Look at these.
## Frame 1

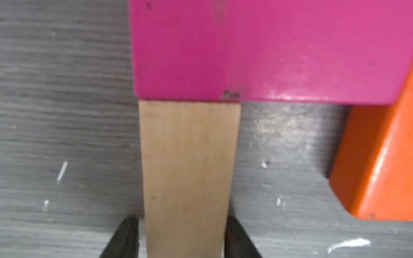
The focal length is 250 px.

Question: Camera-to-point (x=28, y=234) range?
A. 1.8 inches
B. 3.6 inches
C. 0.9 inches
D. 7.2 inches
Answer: B

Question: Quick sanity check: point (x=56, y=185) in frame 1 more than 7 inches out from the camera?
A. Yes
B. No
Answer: B

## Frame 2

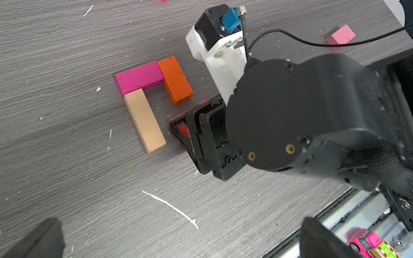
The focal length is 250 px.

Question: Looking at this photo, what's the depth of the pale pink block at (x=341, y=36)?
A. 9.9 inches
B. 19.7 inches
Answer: B

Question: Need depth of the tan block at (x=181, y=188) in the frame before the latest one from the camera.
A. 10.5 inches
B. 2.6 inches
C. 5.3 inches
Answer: B

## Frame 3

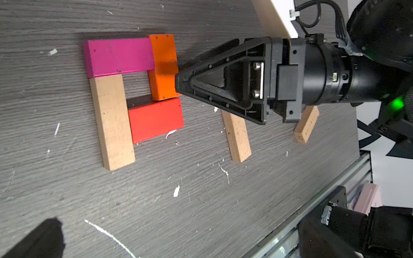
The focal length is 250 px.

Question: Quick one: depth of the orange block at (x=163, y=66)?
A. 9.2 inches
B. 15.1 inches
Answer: A

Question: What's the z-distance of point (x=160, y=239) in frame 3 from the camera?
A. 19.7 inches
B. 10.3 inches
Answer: B

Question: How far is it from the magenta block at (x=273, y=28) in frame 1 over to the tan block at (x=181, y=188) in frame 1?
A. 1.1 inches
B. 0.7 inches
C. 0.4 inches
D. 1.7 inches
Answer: D

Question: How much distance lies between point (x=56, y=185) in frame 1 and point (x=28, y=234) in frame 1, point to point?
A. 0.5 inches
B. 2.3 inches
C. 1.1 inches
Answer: C

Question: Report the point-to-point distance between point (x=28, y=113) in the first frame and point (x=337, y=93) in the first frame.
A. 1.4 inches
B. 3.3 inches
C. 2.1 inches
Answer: B

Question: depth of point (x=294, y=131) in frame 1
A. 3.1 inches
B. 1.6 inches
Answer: A

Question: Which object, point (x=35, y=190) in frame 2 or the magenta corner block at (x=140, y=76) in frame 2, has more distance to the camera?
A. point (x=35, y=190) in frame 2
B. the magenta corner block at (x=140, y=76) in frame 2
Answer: B

